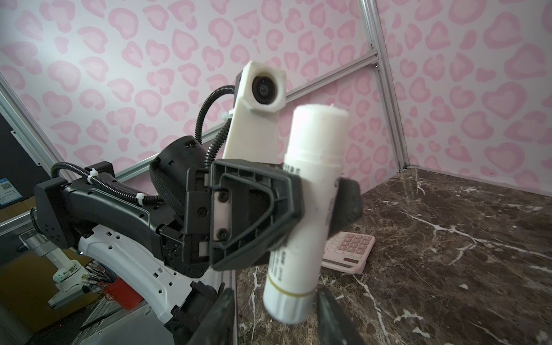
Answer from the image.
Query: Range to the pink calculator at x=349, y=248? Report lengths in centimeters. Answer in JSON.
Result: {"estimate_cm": 47}
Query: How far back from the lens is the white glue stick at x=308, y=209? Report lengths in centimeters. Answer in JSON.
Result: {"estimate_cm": 8}
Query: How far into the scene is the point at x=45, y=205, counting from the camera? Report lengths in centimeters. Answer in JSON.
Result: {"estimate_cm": 28}
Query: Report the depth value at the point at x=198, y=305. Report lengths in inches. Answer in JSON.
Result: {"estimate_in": 14}
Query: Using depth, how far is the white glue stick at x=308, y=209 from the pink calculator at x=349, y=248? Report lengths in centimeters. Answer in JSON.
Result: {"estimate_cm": 45}
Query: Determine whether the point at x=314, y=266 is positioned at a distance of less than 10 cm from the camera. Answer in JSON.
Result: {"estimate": true}
